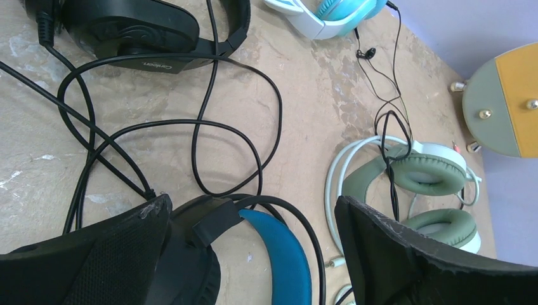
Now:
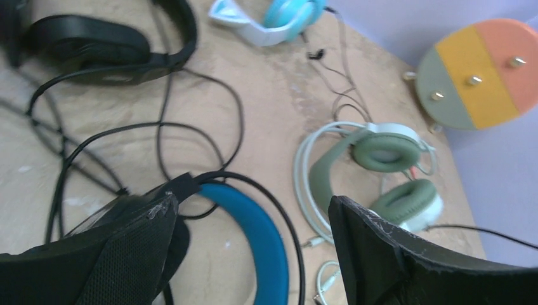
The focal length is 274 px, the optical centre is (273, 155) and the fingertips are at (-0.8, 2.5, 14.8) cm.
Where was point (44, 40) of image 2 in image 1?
[82, 16]
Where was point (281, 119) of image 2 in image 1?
[320, 124]
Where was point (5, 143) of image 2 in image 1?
[30, 126]
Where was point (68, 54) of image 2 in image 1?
[108, 35]
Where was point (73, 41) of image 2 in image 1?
[116, 21]
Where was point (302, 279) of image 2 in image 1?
[322, 301]
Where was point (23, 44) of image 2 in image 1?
[57, 17]
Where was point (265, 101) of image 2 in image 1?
[306, 101]
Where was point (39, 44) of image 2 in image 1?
[76, 19]
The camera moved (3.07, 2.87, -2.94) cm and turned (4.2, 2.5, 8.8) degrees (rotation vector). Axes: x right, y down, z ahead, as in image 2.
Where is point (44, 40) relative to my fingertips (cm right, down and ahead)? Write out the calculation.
Match in image 1: (82, 16)
Lens distortion: small
Corrected for the turn = (82, 16) rotated by (-4.2, -2.5, -8.8) degrees = (52, 68)
Shift in y = 68 - 40 = 28 px
Pixels from centre = 68 - 155 = -87 px
Depth = (focal length * move down - pixels from centre * move ahead) / shift = (274 * 2.87 - (-87) * (-2.94)) / 28 = (786.38 - 255.78) / 28 = 530.6 / 28 = 18.9 cm
Right of the camera ~ -16.1 cm
Down from the camera ~ -8.0 cm
From the fingertips = (right, down, depth) - fingertips = (-16.1, -8.0, 18.9) - (-0.8, 2.5, 14.8) = (-15.3, -10.5, 4.1) cm
Would closing now pinch that exact spot? no
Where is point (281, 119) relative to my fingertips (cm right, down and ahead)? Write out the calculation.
Match in image 1: (320, 124)
Lens distortion: small
Corrected for the turn = (320, 124) rotated by (-4.2, -2.5, -8.8) degrees = (304, 138)
Shift in x = 304 - 281 = 23 px
Pixels from centre = 304 - 273 = 31 px
Depth = (focal length * move right - pixels from centre * move ahead) / shift = (274 * 3.07 - 31 * (-2.94)) / 23 = (841.18 - (-91.14)) / 23 = 932.32 / 23 = 40.5 cm
Right of the camera = (x - centre x) * depth / focal length = (281 - 273) * 40.5 / 274 = 1.2 cm
Down from the camera = (y - centre y) * depth / focal length = (119 - 155) * 40.5 / 274 = -5.3 cm
From the fingertips = (right, down, depth) - fingertips = (1.2, -5.3, 40.5) - (-0.8, 2.5, 14.8) = (2.0, -7.8, 25.7) cm
Would closing now pinch that exact spot? no
